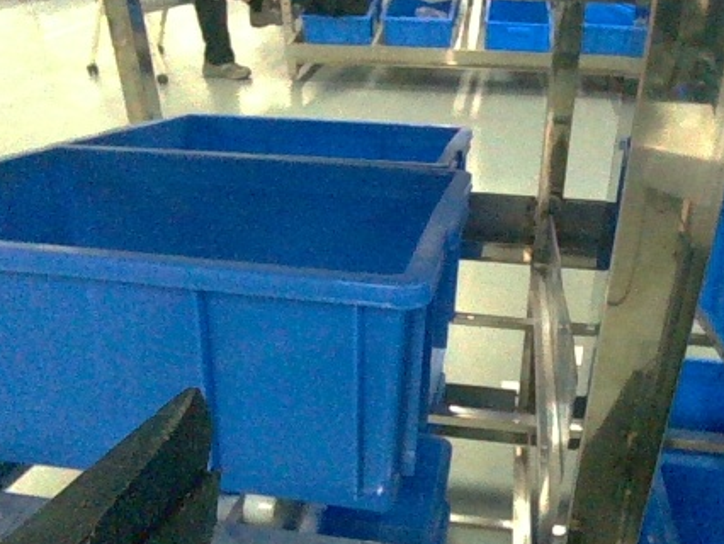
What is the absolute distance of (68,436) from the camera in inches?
19.76

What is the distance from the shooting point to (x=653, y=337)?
27.7 cm

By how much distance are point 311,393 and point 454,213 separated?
0.629 feet

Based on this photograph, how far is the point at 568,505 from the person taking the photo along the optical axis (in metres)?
0.346

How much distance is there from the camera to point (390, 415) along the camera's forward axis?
0.433 metres

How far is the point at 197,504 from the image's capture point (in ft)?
0.324

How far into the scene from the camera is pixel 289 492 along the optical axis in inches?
18.56

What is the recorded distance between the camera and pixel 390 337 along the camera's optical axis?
41.0 cm

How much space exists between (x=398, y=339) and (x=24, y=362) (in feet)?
0.839

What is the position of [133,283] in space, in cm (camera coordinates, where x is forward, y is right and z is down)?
(43.3, -13.6, 0.7)

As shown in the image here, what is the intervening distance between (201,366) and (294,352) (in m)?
0.061

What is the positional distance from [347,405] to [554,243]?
53.3 cm

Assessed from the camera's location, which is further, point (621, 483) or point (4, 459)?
point (4, 459)

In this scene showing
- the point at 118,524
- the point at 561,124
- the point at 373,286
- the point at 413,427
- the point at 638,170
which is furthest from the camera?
the point at 561,124

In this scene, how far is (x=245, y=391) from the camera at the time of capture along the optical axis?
44.7 cm

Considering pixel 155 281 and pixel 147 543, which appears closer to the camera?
pixel 147 543

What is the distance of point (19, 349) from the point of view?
0.480 m

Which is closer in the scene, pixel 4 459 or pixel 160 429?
pixel 160 429

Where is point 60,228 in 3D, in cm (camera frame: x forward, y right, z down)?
(81.5, -33.7, -4.9)

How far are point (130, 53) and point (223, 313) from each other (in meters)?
0.777

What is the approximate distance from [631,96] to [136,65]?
3.195 feet

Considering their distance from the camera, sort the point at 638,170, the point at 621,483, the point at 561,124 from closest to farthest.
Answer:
the point at 638,170
the point at 621,483
the point at 561,124

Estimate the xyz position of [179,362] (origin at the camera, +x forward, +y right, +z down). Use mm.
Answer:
(448, -113, 57)
